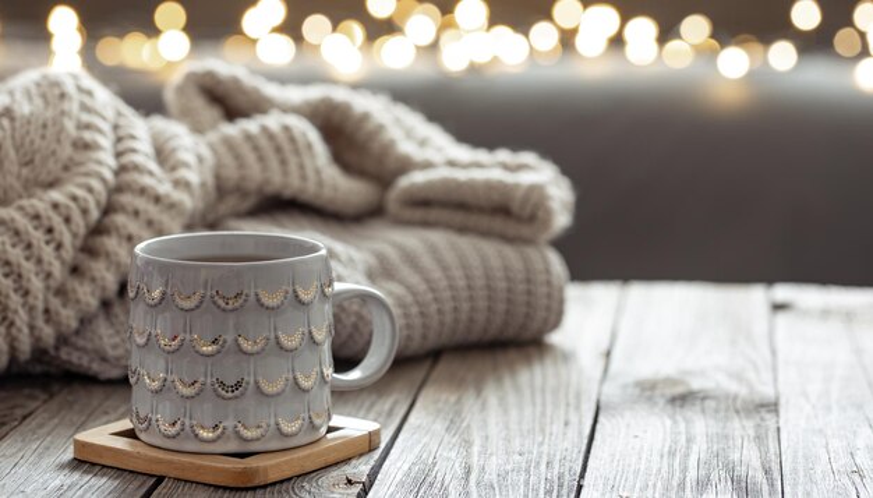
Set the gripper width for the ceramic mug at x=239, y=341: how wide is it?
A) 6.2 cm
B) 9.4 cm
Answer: B)
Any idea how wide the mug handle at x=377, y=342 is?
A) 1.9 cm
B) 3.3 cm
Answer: B)
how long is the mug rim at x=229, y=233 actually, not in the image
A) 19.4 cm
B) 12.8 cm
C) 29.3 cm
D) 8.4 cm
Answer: D)
